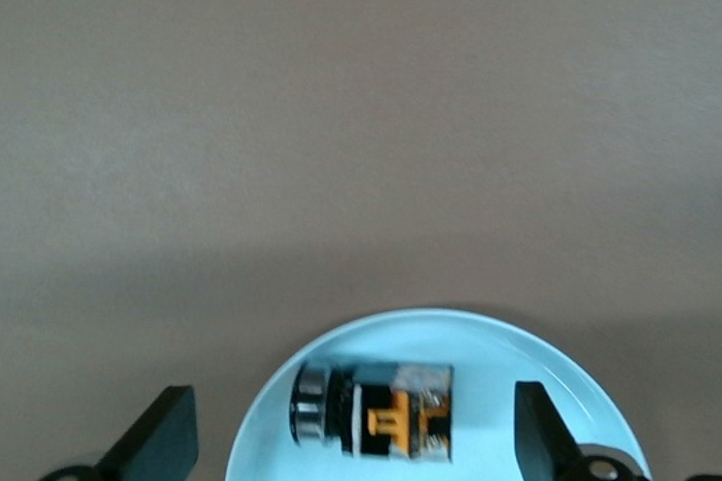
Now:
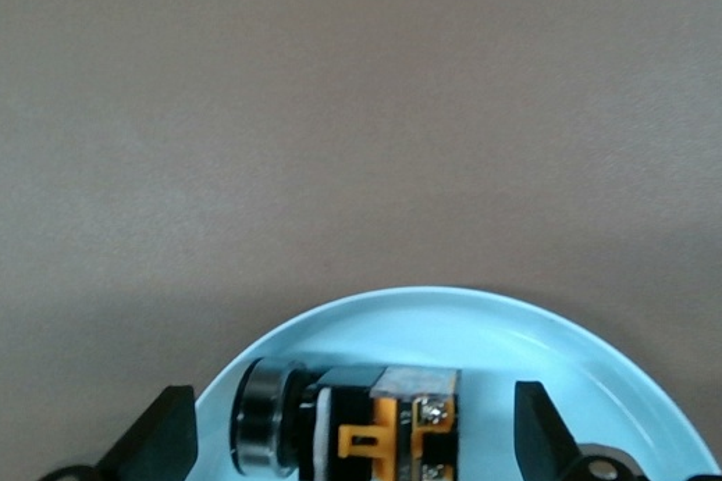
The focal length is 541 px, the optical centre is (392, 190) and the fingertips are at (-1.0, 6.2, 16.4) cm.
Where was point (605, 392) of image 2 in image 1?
[560, 383]
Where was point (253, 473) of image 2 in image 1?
[307, 444]
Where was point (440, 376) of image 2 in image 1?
[438, 372]
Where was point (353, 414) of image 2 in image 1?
[377, 402]
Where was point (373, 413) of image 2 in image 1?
[392, 402]
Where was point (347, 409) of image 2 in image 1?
[373, 399]
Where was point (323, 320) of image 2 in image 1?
[350, 332]
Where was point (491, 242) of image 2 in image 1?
[475, 271]
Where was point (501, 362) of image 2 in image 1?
[481, 358]
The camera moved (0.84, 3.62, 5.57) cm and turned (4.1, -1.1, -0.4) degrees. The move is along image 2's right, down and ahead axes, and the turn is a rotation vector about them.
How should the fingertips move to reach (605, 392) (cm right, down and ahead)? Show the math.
Same point in image 1: (560, 383)
Lens distortion: small
Corrected for the turn = (560, 383) rotated by (-4.1, 1.1, 0.4) degrees = (575, 431)
Shift in y = 431 − 392 = 39 px
Pixels from centre = 431 − 190 = 241 px
Depth = (focal length × move down − pixels from centre × move ahead) / shift = (541 × 3.62 − 241 × 5.57) / 39 = (1958.42 − 1342.37) / 39 = 616.05 / 39 = 15.8 cm
Right of the camera = (x − centre x) × depth / focal length = (605 − 392) × 15.8 / 541 = 6.2 cm
Down from the camera = (y − centre y) × depth / focal length = (392 − 190) × 15.8 / 541 = 5.9 cm
Offset = (right, down, depth) − fingertips = (6.2, 5.9, 15.8) − (-1.0, 6.2, 16.4) = (7.2, -0.3, -0.6) cm
Between the fingers? no
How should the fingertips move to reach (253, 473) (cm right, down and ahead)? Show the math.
Same point in image 1: (307, 444)
Lens distortion: small
Corrected for the turn = (307, 444) rotated by (-4.1, 1.1, 0.4) degrees = (313, 492)
Shift in x = 313 − 253 = 60 px
Pixels from centre = 313 − 392 = -79 px
Depth = (focal length × move right − pixels from centre × move ahead) / shift = (541 × 0.84 − (-79) × 5.57) / 60 = (454.44 − (-440.03)) / 60 = 894.47 / 60 = 14.9 cm
Right of the camera = (x − centre x) × depth / focal length = (253 − 392) × 14.9 / 541 = -3.8 cm
Down from the camera = (y − centre y) × depth / focal length = (473 − 190) × 14.9 / 541 = 7.8 cm
Offset = (right, down, depth) − fingertips = (-3.8, 7.8, 14.9) − (-1.0, 6.2, 16.4) = (-2.8, 1.6, -1.5) cm
Between the fingers? maybe
